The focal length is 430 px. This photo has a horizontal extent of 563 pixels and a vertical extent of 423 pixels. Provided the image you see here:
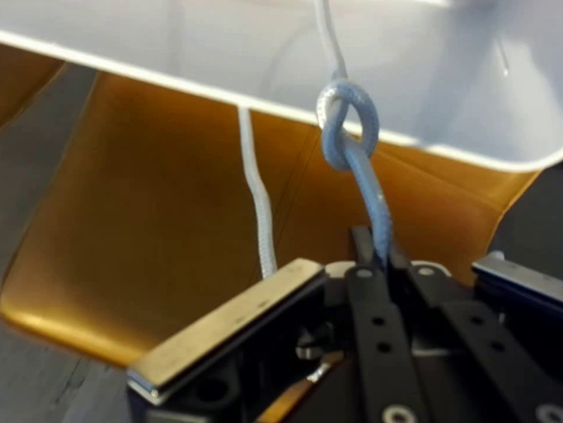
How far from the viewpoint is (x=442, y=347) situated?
103 millimetres

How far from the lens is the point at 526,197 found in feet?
2.58

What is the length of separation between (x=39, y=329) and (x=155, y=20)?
0.21 metres

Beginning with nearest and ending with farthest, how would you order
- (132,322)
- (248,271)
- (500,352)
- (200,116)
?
1. (500,352)
2. (132,322)
3. (248,271)
4. (200,116)

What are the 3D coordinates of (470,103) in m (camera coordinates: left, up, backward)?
(-0.111, 0.063, -0.249)

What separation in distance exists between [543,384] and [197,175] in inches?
12.59

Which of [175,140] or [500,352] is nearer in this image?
[500,352]

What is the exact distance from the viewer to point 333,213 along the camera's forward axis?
387 millimetres

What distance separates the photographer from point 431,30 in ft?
0.94

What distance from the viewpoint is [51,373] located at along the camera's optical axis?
38.0 centimetres

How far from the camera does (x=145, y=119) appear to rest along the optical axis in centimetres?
36.7

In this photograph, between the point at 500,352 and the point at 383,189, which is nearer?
the point at 500,352

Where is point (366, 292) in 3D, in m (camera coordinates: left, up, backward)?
(-0.023, -0.022, -0.115)

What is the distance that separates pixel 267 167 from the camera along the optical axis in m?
0.39

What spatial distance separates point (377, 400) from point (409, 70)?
229 mm

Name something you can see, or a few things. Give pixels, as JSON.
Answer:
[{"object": "looped knot", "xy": [336, 154]}, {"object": "white cord", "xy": [374, 191]}]

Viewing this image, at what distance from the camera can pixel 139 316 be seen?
310 mm

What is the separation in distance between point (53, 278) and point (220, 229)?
0.12m
